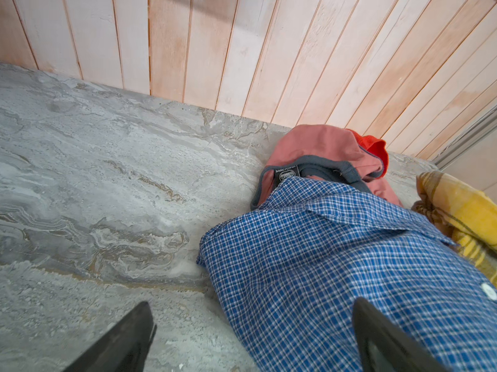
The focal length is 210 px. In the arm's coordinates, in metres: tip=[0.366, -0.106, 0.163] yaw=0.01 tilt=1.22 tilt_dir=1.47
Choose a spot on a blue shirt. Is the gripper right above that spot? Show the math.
Blue shirt: pixel (330, 257)
Going straight down, the gripper lands at: (203, 355)
Gap right in the picture: about 0.084 m
Gap up in the picture: about 0.053 m
Picture right, in the arm's axes = (cos(yaw), sin(yaw)) = (cos(0.01), sin(0.01)) = (1.000, 0.010)
Picture up, in the arm's axes = (-sin(yaw), cos(yaw)) = (-0.010, 1.000)
Move = gap right * picture right + gap up * picture up = 0.084 * (1.000, 0.010) + 0.053 * (-0.010, 1.000) = (0.083, 0.054) m
Goal = tip + move = (0.366, -0.106) + (0.083, 0.054) = (0.449, -0.052) m
Distance to move = sqrt(0.083^2 + 0.054^2) = 0.099 m
Lined up (within 0.02 m)? 0.099 >= 0.02, so no
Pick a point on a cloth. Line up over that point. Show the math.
Cloth: pixel (476, 225)
Going straight down, the gripper lands at: (203, 355)
Gap right in the picture: about 0.267 m
Gap up in the picture: about 0.100 m
Picture right, in the arm's axes = (cos(yaw), sin(yaw)) = (cos(0.01), sin(0.01)) = (1.000, 0.010)
Picture up, in the arm's axes = (-sin(yaw), cos(yaw)) = (-0.010, 1.000)
Move = gap right * picture right + gap up * picture up = 0.267 * (1.000, 0.010) + 0.100 * (-0.010, 1.000) = (0.266, 0.103) m
Goal = tip + move = (0.366, -0.106) + (0.266, 0.103) = (0.632, -0.003) m
Distance to move = sqrt(0.266^2 + 0.103^2) = 0.285 m
Lined up to begin with (within 0.02 m)? 0.285 >= 0.02, so no
